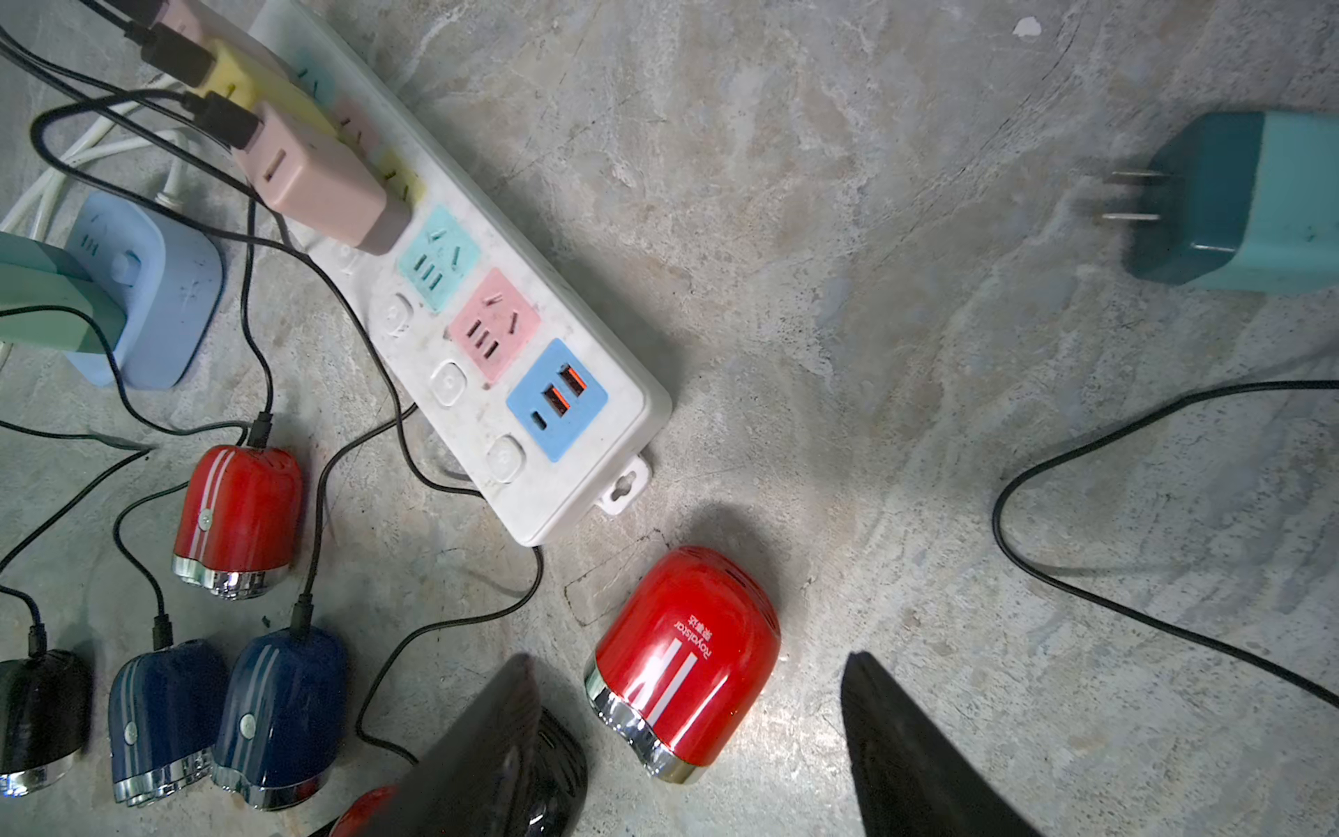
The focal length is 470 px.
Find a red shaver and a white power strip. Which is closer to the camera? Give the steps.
Red shaver: pixel (685, 655), depth ≈ 16.3 cm
White power strip: pixel (546, 408), depth ≈ 18.4 cm
Compare the depths: 16.3 < 18.4
Closer: red shaver
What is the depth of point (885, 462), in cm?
17.8
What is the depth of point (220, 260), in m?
0.283
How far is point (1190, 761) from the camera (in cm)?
14.8
